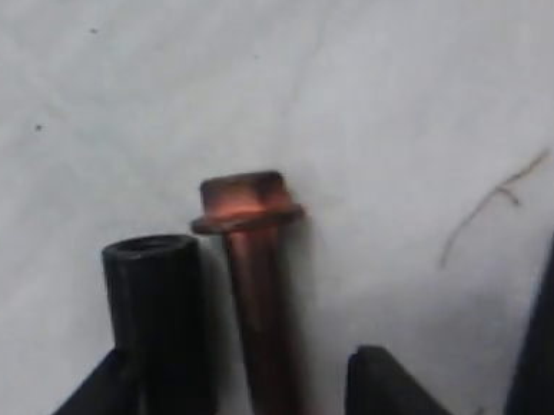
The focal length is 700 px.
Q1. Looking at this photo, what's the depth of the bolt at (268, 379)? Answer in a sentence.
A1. It's roughly 0.125m from the lens.

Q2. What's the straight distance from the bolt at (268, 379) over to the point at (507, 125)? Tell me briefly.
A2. Somewhere around 0.063m.

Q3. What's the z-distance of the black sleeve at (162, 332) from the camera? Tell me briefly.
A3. Depth: 0.121m.

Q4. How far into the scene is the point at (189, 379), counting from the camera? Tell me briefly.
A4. 0.123m from the camera.

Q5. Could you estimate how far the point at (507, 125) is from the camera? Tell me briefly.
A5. About 0.130m.

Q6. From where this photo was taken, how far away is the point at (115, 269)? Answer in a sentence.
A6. It's roughly 0.121m from the lens.

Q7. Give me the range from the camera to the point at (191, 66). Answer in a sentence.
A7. The camera is 0.140m from the point at (191, 66).

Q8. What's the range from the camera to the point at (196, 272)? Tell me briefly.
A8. 0.127m, roughly.

